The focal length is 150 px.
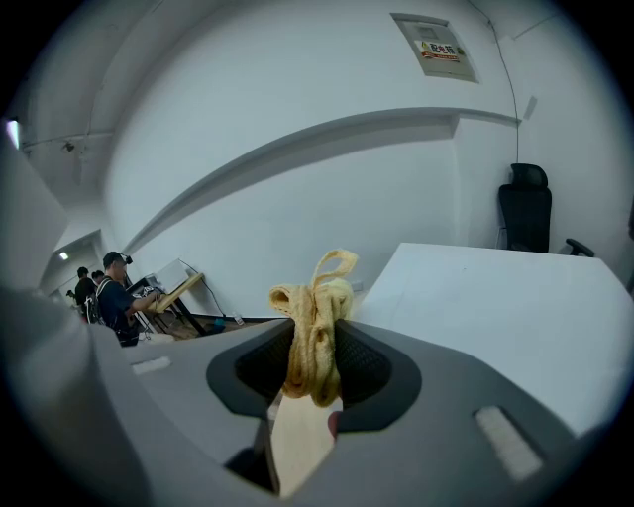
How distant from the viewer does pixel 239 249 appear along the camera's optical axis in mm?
1221

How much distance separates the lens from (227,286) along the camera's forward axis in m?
1.454

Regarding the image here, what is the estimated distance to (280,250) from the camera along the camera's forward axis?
1.160 meters

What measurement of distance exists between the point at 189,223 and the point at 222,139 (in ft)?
3.004

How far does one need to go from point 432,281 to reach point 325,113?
869mm

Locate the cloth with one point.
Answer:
(315, 313)

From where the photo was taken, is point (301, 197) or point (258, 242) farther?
point (258, 242)

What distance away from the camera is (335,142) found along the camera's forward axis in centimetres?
79.0

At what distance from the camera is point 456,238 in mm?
889

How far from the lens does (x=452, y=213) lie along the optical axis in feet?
2.727

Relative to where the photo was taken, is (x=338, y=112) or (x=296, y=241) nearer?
(x=338, y=112)

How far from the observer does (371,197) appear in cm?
89.8

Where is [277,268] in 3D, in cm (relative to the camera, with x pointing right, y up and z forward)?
(-33.5, -15.8, 124.3)

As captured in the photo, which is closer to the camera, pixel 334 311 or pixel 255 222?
pixel 334 311

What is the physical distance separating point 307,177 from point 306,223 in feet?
1.006

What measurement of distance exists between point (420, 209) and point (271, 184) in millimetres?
1017

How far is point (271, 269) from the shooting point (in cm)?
125.8

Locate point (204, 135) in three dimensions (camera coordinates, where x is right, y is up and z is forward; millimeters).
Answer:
(-755, 771, 711)
